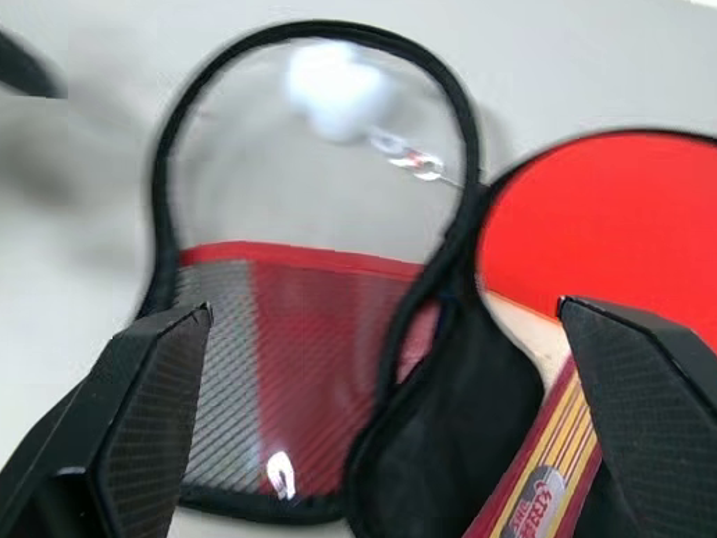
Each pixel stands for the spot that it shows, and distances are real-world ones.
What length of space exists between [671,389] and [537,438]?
0.476ft

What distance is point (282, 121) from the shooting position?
346 mm

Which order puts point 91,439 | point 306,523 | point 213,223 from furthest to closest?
point 213,223 > point 306,523 > point 91,439

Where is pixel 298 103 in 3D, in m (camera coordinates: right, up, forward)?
(-0.037, 0.102, 0.339)

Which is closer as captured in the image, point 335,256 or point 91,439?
point 91,439

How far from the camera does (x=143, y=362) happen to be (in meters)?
0.071

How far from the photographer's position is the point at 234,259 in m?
0.267

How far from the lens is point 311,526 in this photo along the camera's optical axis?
0.202 metres

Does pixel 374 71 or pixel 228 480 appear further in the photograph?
pixel 374 71

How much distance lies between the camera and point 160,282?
25.9 cm

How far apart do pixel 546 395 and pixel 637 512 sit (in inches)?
5.70

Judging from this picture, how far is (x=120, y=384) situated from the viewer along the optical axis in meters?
0.067

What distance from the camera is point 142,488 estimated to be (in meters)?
0.068

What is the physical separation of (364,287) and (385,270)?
0.014m

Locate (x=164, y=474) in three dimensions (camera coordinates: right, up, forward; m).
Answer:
(-0.027, -0.029, 0.075)

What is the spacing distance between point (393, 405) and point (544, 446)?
5.7 centimetres

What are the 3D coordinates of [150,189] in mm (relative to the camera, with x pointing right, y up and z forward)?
(-110, 42, 285)

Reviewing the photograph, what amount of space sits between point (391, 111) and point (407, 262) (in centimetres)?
11.8

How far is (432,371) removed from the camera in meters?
0.228

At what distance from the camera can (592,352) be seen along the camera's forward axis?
0.311 ft

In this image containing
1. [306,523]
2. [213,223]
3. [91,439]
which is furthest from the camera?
[213,223]

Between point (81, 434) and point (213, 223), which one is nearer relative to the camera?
point (81, 434)

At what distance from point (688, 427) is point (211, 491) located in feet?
0.588
